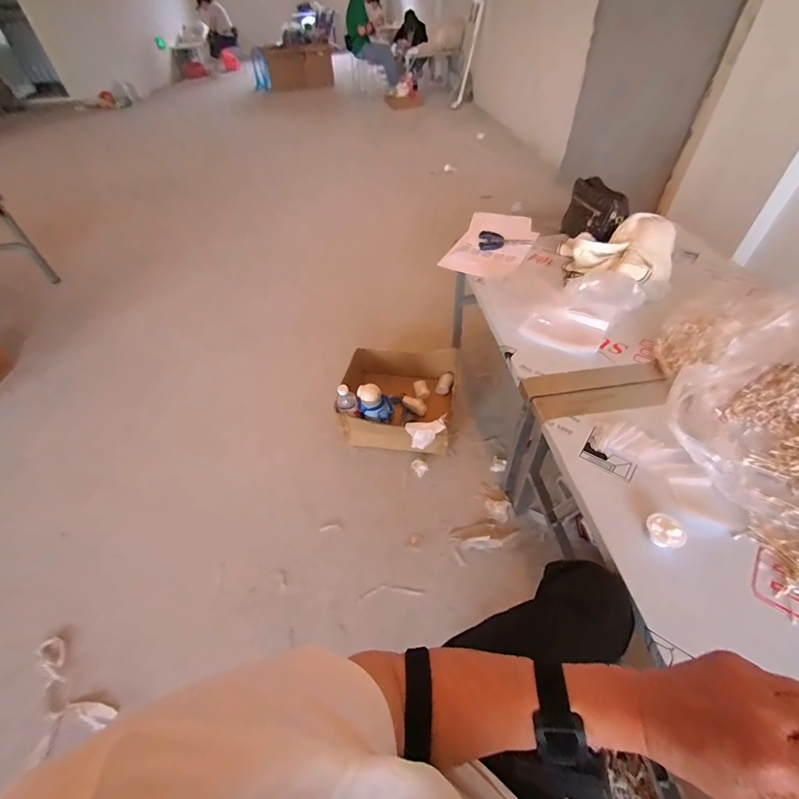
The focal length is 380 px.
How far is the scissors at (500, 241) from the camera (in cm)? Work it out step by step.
Opposite edges: (478, 240), (532, 244)
Real span across the view ≈ 18.6 cm
Span in the image = sqrt((532 - 478)^2 + (244 - 240)^2) = 54 px
Distance from the camera = focal length * real span / span in the image = 380 * 18.6 / 54 = 130.9 cm
